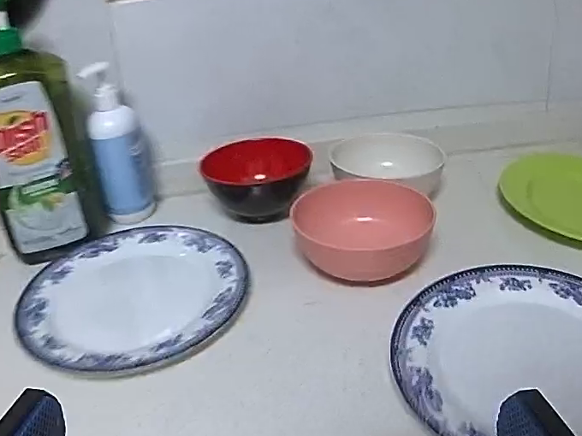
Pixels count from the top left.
If a grasp were aimed at the exact centre of this view, on which side of the gripper would the green bottle at pixel [27, 126] be, right or left?
Left
Suppose the white bowl at pixel [398, 158] gets nudged to the right in the picture; would it end up more centred?
No
Hooking the white bowl at pixel [398, 158] and towing it leftward across the picture would take it which way, away from the centre or toward the centre?
Toward the centre
